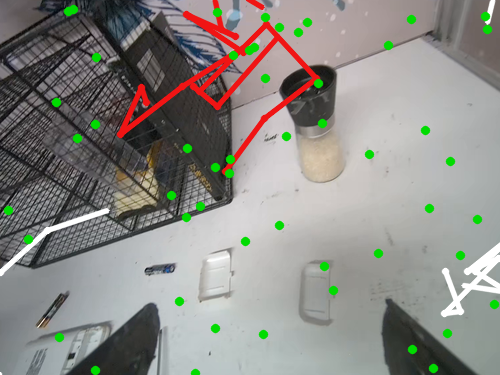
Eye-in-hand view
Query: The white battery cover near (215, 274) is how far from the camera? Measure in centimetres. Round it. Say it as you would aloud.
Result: Twenty-nine centimetres.
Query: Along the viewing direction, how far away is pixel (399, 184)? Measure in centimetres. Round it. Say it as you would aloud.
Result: Twenty-six centimetres.
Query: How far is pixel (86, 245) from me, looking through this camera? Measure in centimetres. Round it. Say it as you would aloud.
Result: Forty-three centimetres.
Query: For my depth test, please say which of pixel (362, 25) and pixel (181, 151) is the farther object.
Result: Pixel (362, 25).
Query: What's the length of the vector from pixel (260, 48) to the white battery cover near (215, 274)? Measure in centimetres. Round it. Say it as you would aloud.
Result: Forty-three centimetres.
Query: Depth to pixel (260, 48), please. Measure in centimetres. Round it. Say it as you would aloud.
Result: Forty-eight centimetres.
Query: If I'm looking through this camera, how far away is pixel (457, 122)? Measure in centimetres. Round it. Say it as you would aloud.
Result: Twenty-eight centimetres.
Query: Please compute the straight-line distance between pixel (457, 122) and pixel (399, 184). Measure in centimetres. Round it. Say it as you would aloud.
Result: Thirteen centimetres.
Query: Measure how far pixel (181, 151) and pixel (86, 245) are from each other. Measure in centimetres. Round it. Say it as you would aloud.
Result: Twenty-eight centimetres.
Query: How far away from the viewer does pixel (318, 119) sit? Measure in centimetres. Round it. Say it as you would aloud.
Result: Twenty-four centimetres.
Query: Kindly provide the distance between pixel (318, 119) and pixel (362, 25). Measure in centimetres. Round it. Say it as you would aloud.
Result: Thirty-six centimetres.
